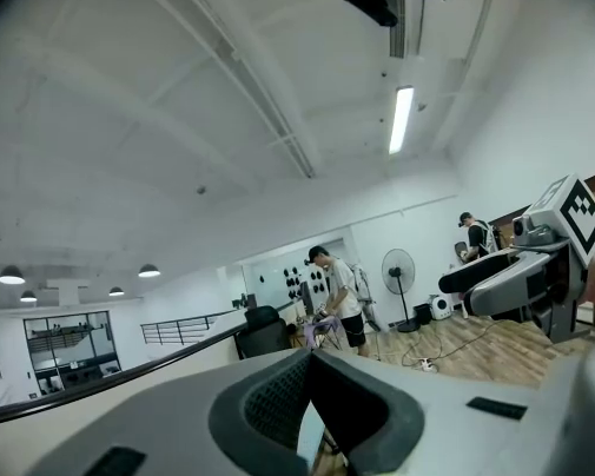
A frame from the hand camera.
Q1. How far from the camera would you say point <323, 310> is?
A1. Depth: 177.7 cm.

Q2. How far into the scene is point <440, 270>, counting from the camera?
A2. About 273.8 cm.

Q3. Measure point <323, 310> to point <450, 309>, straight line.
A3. Approximately 267.1 cm.

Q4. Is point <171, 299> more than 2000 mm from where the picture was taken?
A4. Yes.

